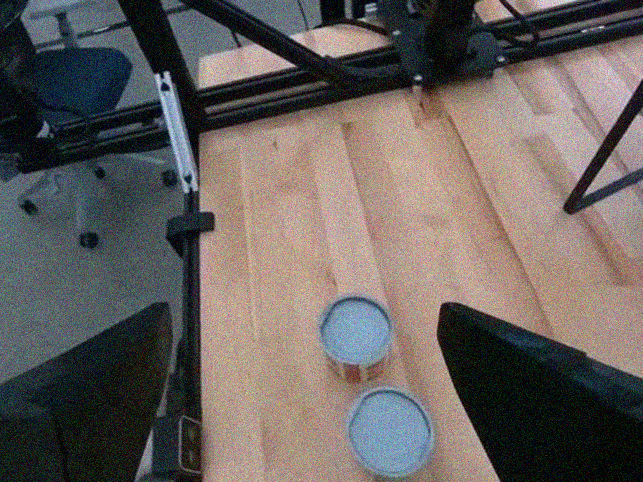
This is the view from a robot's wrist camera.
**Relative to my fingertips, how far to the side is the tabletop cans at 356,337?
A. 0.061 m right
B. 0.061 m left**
A.

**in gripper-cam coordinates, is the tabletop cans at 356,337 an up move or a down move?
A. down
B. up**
A.

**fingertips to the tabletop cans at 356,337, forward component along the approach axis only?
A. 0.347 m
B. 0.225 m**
B.

